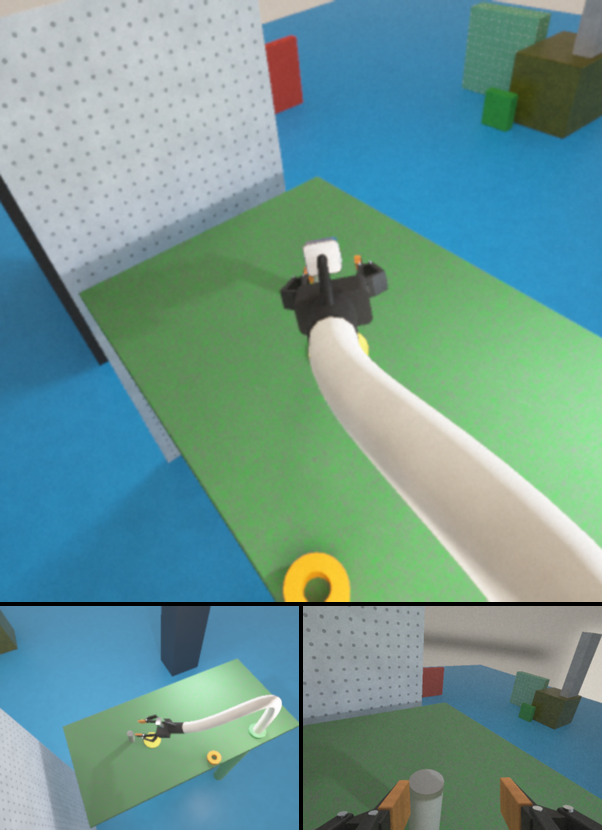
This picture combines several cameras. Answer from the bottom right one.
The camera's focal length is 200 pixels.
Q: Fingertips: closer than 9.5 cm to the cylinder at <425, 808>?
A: yes
